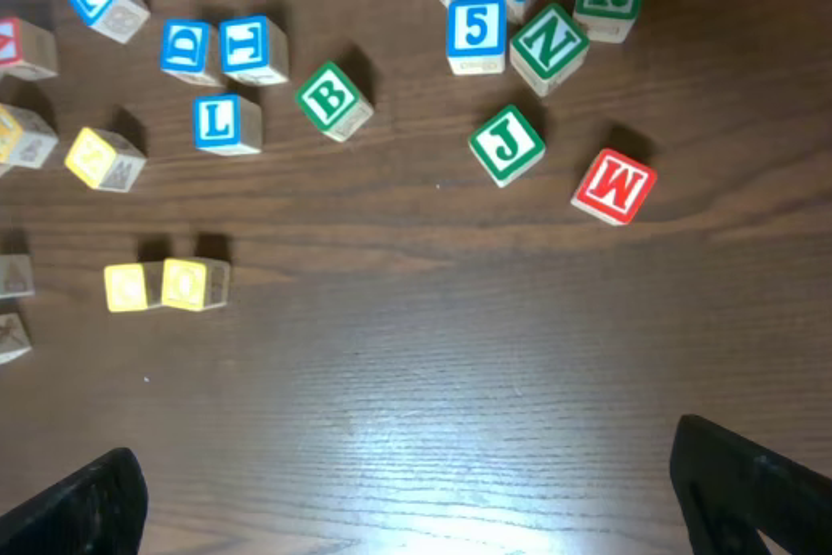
(1) Knock the green cube at (507, 143) into the blue-edged cube at (225, 114): which way does the blue-edged cube at (225, 114) go on camera, left or right? Return JSON.
Solution: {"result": "left"}
(2) Sliding the blue-edged cube at (225, 114) straight sideways out of the frame, which way is the longer trip, right or left? Return JSON.
Solution: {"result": "right"}
(3) Which way, right or left, should the view swing so the shot moves off the green cube at (507, 143) and onto the yellow cube at (196, 278)? Return JSON.
Solution: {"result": "left"}
(4) Cropping in from just one edge, from which edge, bottom or top, would the yellow cube at (196, 278) survive longer than the blue-edged cube at (225, 114)? Return JSON.
Solution: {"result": "top"}
(5) Ranking the objects by how close they appear to the image's bottom edge, closest first, does the yellow cube at (196, 278) rank above the green cube at (507, 143)? Return JSON.
Solution: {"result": "yes"}
